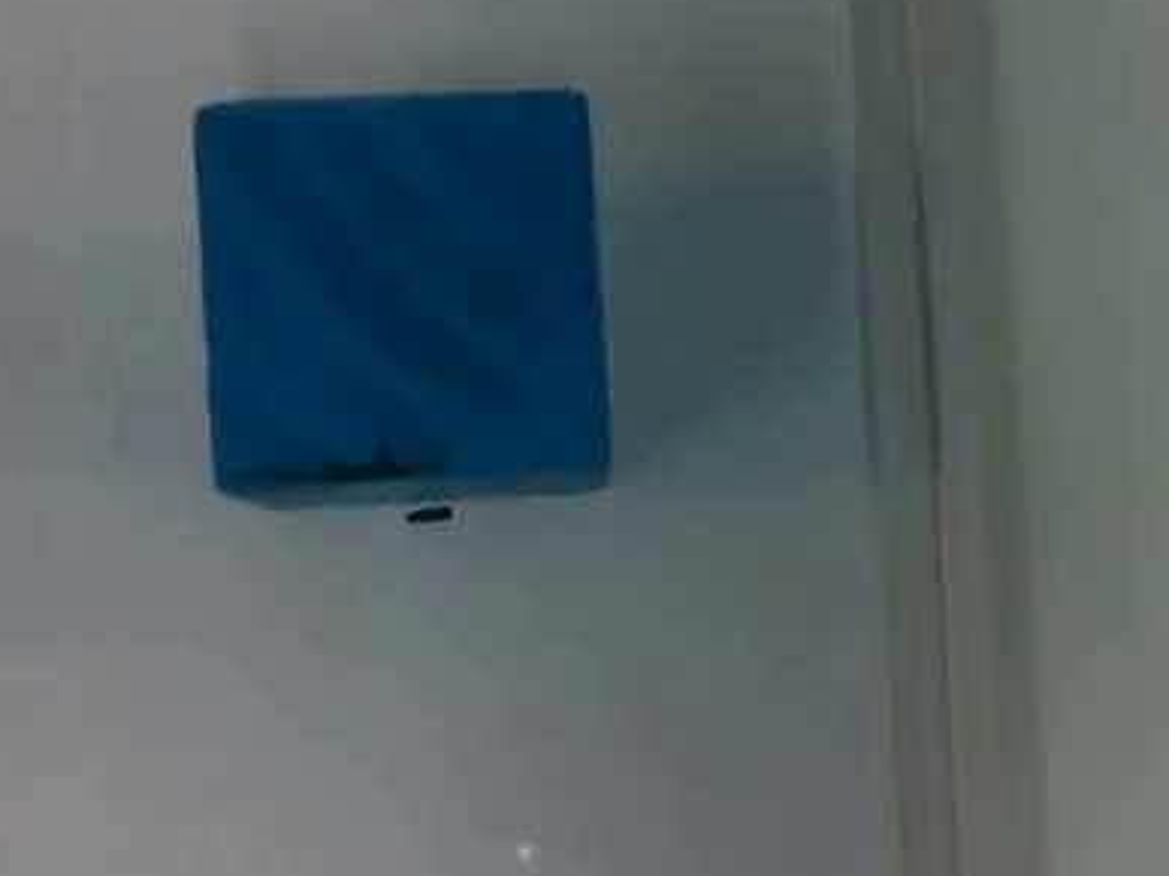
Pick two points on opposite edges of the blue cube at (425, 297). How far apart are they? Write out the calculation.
Real size ≈ 4.9 cm
Endpoints: (204, 309), (603, 288)
Size in the image = √((603 - 204)² + (309 - 288)²) = 400 px
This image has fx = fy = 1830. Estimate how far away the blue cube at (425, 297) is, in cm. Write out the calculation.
Depth = focal length × real size / size in the image = 1830 × 4.9 / 400 = 22.4 cm
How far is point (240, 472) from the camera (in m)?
0.226
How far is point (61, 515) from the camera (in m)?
0.274
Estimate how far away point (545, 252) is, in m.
0.234
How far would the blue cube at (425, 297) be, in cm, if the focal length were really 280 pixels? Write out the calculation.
Depth = focal length × real size / size in the image = 280 × 4.9 / 400 = 3.4 cm
